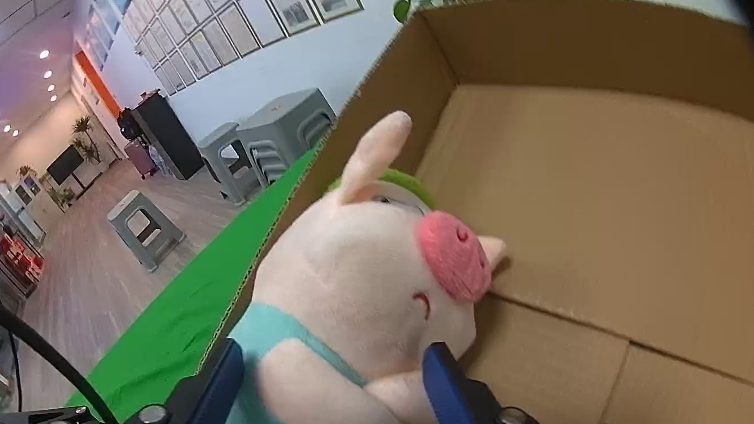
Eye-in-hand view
How long is the pink snout at <453, 261> physically in m? about 0.039 m
Give the depth of the pink snout at <453, 261> relative to the camera. Measure in m. about 0.125 m
